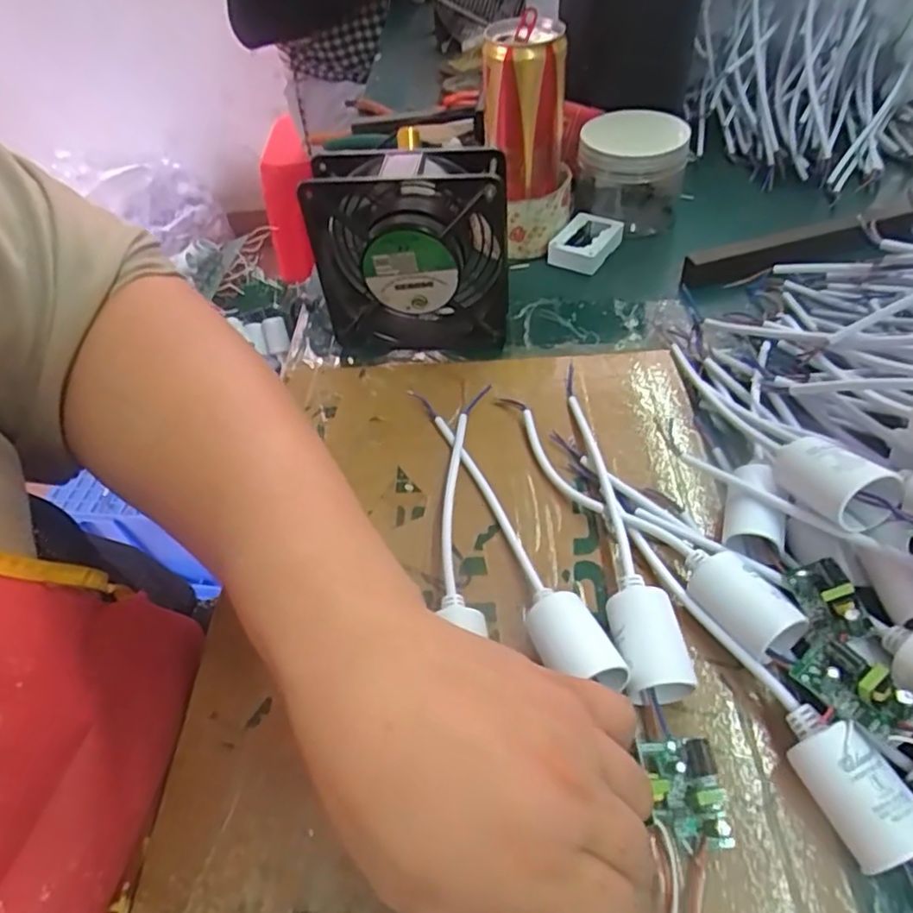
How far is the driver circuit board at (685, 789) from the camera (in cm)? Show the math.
Endpoints: (656, 740), (691, 854)
Real size ~ 4.5 cm
Apparent size = sqrt((691 - 656)**2 + (854 - 740)**2) = 119 px
Focal length ~ 630 px
Distance from the camera = focal length * real size / apparent size = 630 * 4.5 / 119 = 23.8 cm
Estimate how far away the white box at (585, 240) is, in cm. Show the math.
Endpoints: (554, 236), (614, 251)
Real size ~ 4.9 cm
Apparent size = sqrt((614 - 554)**2 + (251 - 236)**2) = 62 px
Distance from the camera = focal length * real size / apparent size = 630 * 4.9 / 62 = 49.8 cm
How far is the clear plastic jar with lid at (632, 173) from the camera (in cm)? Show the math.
Endpoints: (635, 110), (635, 237)
Real size ~ 10.3 cm
Apparent size = 237 - 110 = 127 px
Distance from the camera = focal length * real size / apparent size = 630 * 10.3 / 127 = 51.1 cm
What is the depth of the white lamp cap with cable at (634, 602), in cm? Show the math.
Endpoints: (567, 371), (669, 703)
Real size ~ 17.8 cm
Apparent size = sqrt((669 - 567)**2 + (703 - 371)**2) = 347 px
Distance from the camera = focal length * real size / apparent size = 630 * 17.8 / 347 = 32.3 cm
